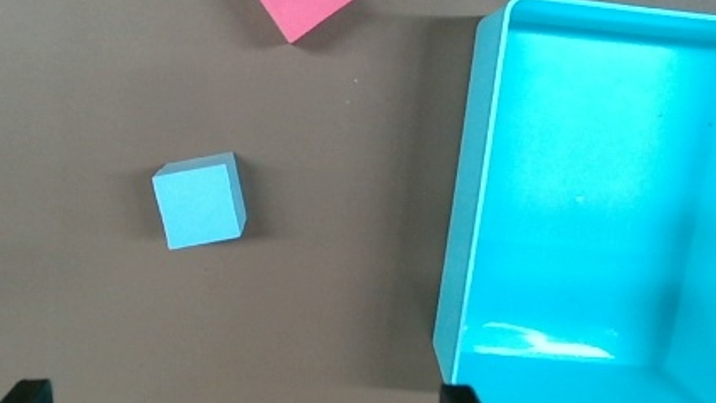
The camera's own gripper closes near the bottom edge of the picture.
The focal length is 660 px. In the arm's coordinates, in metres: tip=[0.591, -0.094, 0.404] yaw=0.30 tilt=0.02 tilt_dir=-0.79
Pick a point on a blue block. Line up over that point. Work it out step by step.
Blue block: at (198, 192)
Going straight down, the gripper lands at: (273, 166)
Gap right in the picture ≈ -0.057 m
Gap up in the picture ≈ -0.009 m
Picture right, in the arm's axes = (cos(yaw), sin(yaw)) = (cos(0.30), sin(0.30)) = (0.955, 0.296)
Picture up, in the arm's axes = (-sin(yaw), cos(yaw)) = (-0.296, 0.955)
Move = gap right × picture right + gap up × picture up = -0.057 × (0.955, 0.296) + (-0.009) × (-0.296, 0.955) = (-0.052, -0.025) m
Target = tip + move = (0.591, -0.094) + (-0.052, -0.025) = (0.539, -0.119) m
Distance to move = √((-0.052)² + (-0.025)²) = 0.058 m
Lined up before moving (within 0.02 m)? 0.058 ≥ 0.02, so no
